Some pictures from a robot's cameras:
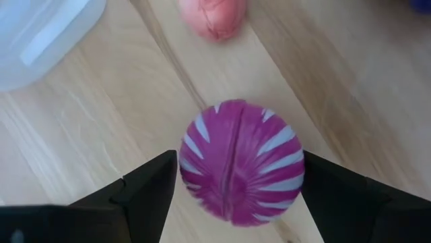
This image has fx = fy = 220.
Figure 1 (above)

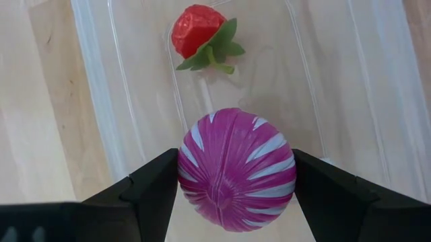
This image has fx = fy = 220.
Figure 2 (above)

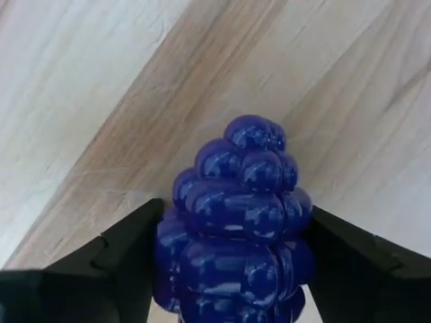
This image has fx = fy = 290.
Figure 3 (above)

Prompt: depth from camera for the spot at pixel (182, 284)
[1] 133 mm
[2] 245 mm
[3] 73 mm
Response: [3] 73 mm

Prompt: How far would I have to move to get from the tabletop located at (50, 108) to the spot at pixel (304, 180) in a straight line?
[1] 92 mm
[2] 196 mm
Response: [1] 92 mm

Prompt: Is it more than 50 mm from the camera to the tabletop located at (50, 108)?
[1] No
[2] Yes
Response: [2] Yes

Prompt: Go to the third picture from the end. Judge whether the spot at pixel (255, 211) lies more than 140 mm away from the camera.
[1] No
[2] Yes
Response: [1] No

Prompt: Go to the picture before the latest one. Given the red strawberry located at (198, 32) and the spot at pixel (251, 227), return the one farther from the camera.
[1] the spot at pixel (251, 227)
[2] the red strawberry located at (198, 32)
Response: [2] the red strawberry located at (198, 32)

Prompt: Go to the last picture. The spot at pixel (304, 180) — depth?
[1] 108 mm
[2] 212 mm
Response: [1] 108 mm

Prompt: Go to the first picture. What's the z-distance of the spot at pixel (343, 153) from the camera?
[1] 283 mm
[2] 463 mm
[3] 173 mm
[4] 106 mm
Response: [4] 106 mm

